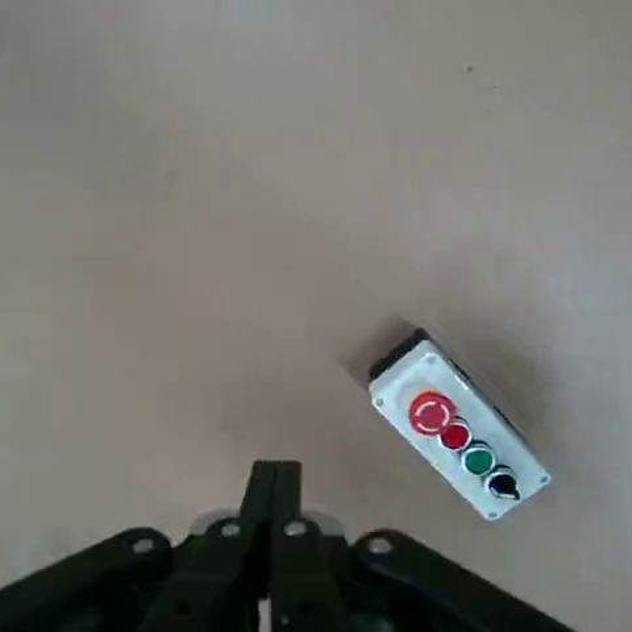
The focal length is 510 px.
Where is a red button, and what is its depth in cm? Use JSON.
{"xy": [431, 408], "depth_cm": 41.8}
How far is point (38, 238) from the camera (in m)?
0.486
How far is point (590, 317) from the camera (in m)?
0.475
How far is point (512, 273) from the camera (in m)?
0.468
